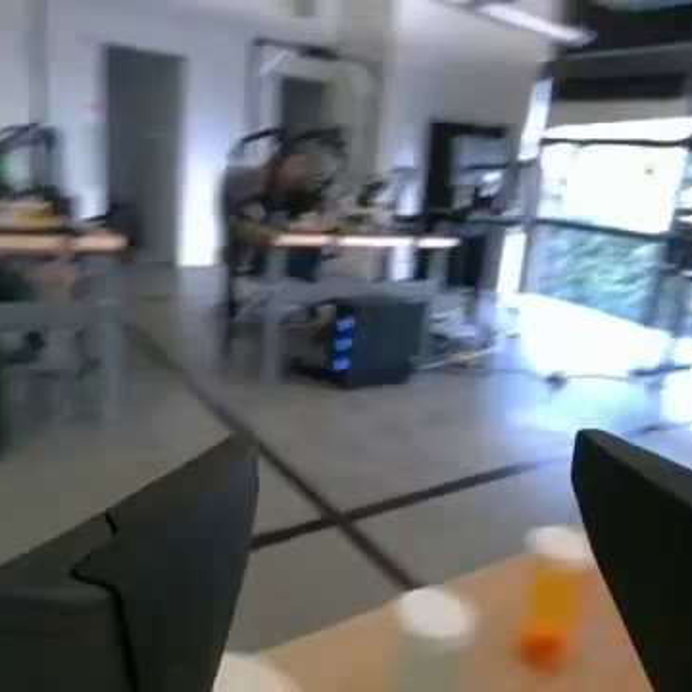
Question: For the fingers to point straight at the orange bottle at (554, 600), how much horizontal and vertical travel is needed, in centimeters? Digits only. Positive means right and up.
Answer: [7.8, -14.5]

Question: Forward distance along the gripper's pointing direction, fingertips to the orange bottle at (554, 600), in centimeters? Digits only.
Answer: 12.8

